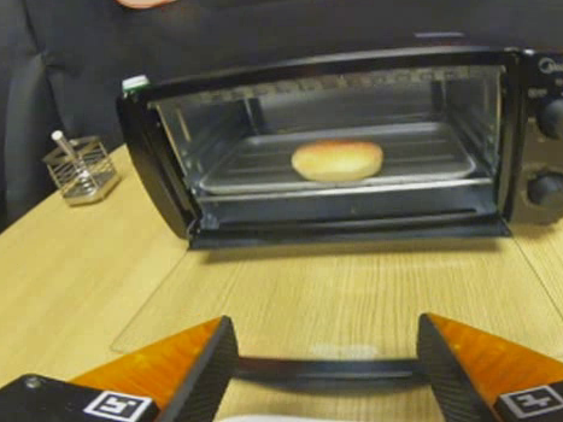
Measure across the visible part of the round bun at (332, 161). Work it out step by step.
Physical size ≈ 7.2 cm
Edge pixels: (291, 161), (382, 161)
Apparent size = 382 - 291 = 91 px
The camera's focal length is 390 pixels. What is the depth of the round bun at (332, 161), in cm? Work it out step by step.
Distance from the camera = focal length * physical size / apparent size = 390 * 7.2 / 91 = 30.9 cm
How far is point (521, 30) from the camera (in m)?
0.65
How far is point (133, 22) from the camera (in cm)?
73.6
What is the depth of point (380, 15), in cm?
68.3
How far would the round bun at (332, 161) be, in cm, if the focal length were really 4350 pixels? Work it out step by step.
Distance from the camera = focal length * physical size / apparent size = 4350 * 7.2 / 91 = 344.2 cm
